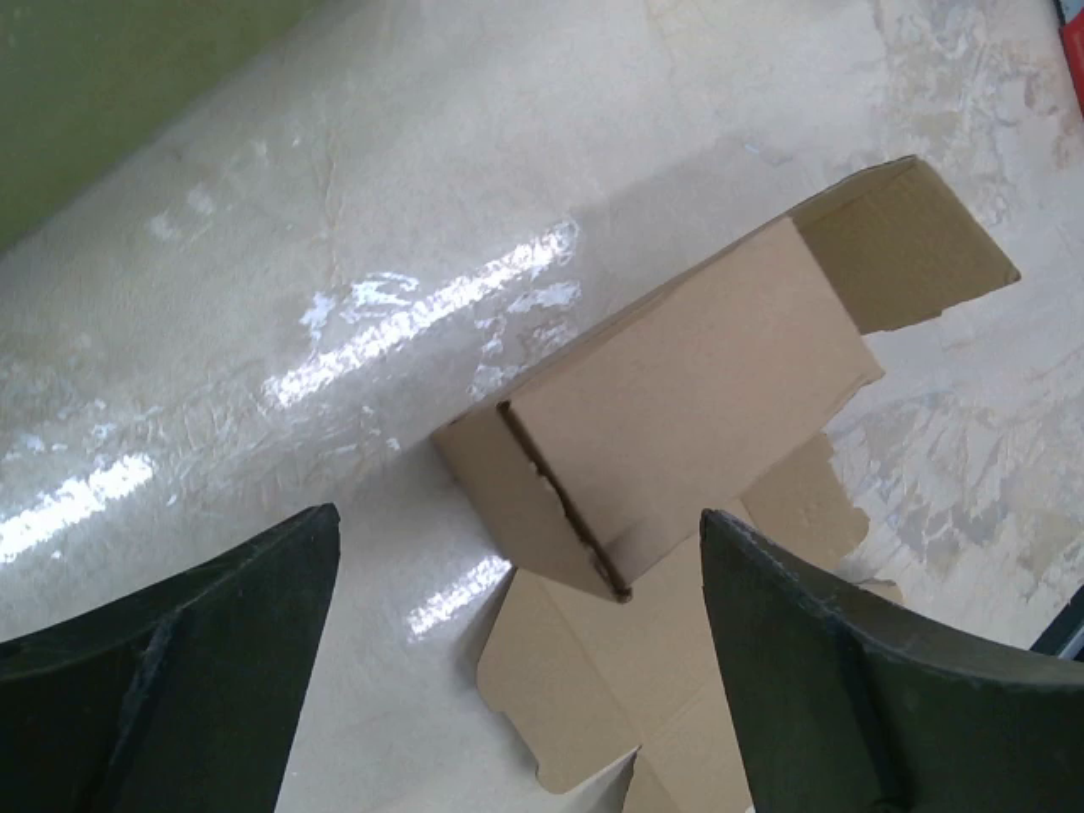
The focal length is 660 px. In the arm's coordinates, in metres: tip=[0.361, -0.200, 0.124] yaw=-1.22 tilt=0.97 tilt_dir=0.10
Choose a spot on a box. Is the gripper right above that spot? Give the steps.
Box: pixel (597, 678)
Going straight down, the gripper lands at: (428, 498)
Gap right in the picture ~ 0.072 m
Gap up in the picture ~ -0.075 m
Picture right, in the arm's axes = (cos(yaw), sin(yaw)) = (cos(-1.22), sin(-1.22)) = (0.344, -0.939)
Picture up, in the arm's axes = (-sin(yaw), cos(yaw)) = (0.939, 0.344)
Move = gap right * picture right + gap up * picture up = 0.072 * (0.344, -0.939) + (-0.075) * (0.939, 0.344) = (-0.046, -0.093) m
Target = tip + move = (0.361, -0.200) + (-0.046, -0.093) = (0.315, -0.293) m
Distance to move = sqrt((-0.046)**2 + (-0.093)**2) = 0.104 m
Lined up (within 0.02 m)? 0.104 >= 0.02, so no
